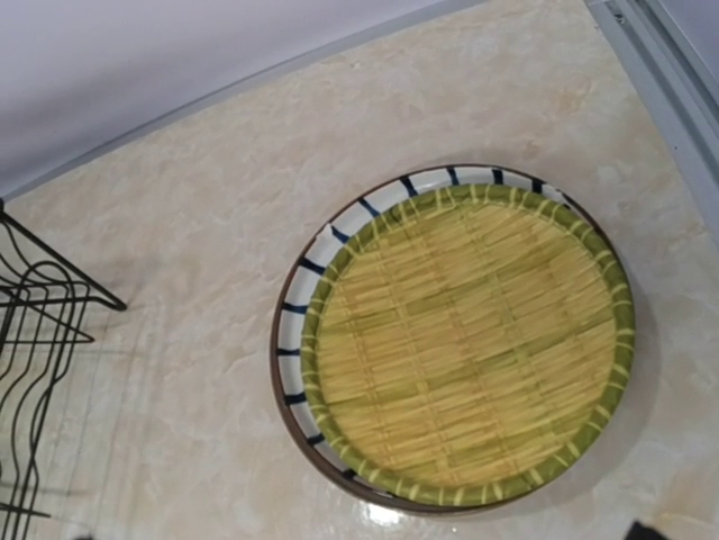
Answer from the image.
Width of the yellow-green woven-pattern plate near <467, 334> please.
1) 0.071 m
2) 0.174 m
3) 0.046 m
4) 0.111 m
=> 2
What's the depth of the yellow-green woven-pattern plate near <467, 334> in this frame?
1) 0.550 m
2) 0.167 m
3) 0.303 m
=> 3
